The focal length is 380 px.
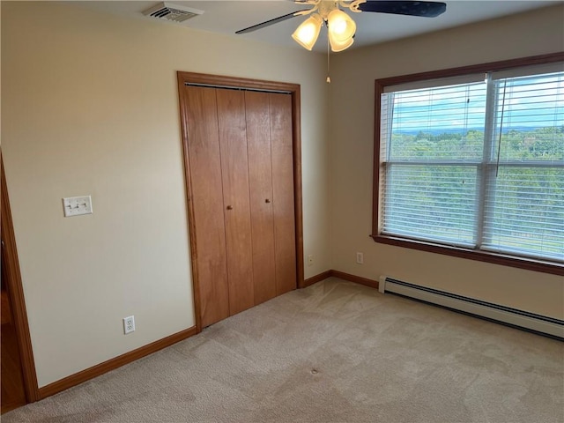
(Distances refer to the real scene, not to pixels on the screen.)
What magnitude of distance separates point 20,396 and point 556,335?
3597 mm

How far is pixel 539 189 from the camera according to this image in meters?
2.76

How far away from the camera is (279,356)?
8.84 feet

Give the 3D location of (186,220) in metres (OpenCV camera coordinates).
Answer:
(-0.73, 0.07, 2.91)

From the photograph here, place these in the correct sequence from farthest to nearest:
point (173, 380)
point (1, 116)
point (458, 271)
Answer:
point (458, 271) → point (173, 380) → point (1, 116)

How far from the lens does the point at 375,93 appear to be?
11.5ft

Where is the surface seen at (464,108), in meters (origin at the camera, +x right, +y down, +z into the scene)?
(1.44, -0.81, 3.02)

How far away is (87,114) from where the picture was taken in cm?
232

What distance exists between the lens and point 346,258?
4.05 meters

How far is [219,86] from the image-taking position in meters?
3.01

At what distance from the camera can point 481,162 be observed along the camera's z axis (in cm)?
300

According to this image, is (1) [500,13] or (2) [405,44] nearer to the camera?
(1) [500,13]

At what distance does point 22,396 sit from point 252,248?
1.89m

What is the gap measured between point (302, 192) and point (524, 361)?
2.21m

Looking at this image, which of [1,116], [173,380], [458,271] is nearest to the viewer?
[1,116]

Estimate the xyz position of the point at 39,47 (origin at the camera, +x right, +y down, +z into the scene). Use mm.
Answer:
(-1341, -908, 2115)

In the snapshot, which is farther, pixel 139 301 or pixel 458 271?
pixel 458 271

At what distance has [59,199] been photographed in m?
2.27

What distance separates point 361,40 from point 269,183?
1.45 m

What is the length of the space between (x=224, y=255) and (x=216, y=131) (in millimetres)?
1018

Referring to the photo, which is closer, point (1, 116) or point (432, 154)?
point (1, 116)

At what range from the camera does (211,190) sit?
10.0 feet

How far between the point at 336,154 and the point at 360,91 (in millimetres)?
663
